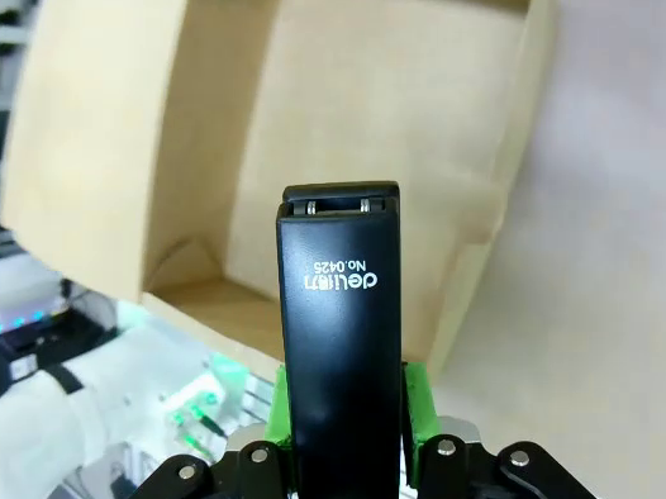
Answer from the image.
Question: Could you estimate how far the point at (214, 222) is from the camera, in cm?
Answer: 32

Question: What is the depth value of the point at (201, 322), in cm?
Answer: 26

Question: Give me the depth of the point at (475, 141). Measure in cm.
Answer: 25

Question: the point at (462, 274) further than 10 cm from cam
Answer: Yep.

